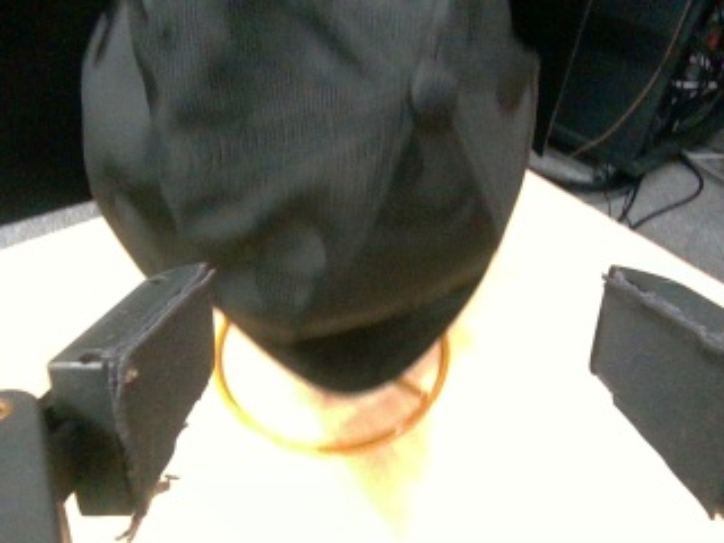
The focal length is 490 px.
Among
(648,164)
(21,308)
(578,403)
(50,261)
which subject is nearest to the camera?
(578,403)

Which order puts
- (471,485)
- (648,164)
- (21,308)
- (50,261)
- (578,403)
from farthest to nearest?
(648,164) → (50,261) → (21,308) → (578,403) → (471,485)

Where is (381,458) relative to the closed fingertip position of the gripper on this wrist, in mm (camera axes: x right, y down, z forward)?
(4, 100, 169)

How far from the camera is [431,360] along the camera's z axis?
33.0 cm

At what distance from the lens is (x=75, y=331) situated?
345mm

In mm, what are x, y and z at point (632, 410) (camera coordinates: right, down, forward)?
(47, 24, 86)

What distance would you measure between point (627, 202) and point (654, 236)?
0.16 meters

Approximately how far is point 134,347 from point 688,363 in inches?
3.13

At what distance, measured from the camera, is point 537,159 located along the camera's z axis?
161.4cm

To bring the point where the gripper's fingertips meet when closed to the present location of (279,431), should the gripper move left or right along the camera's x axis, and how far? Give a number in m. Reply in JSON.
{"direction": "left", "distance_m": 0.056}

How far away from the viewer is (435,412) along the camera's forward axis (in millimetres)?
303

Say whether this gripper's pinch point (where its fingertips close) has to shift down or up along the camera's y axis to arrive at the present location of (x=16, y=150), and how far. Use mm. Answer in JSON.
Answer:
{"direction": "up", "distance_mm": 224}

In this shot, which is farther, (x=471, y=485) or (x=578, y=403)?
(x=578, y=403)

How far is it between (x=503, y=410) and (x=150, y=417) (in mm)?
270

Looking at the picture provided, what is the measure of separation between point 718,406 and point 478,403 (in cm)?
25.1

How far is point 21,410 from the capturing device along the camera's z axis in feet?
0.20

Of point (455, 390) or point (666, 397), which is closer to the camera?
point (666, 397)

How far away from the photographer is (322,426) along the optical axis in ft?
0.96

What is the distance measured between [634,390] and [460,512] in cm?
20.6

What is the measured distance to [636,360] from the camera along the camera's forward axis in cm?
8.4

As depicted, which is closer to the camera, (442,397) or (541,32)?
(442,397)

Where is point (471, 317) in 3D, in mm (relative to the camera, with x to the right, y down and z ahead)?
(80, 34, 360)

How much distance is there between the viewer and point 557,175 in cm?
156.3

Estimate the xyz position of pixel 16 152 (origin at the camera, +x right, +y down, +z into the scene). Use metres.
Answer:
(-0.622, -0.214, 0.870)

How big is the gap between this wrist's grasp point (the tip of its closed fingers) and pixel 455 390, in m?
0.22

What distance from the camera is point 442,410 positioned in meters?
0.30

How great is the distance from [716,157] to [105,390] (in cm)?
208.9
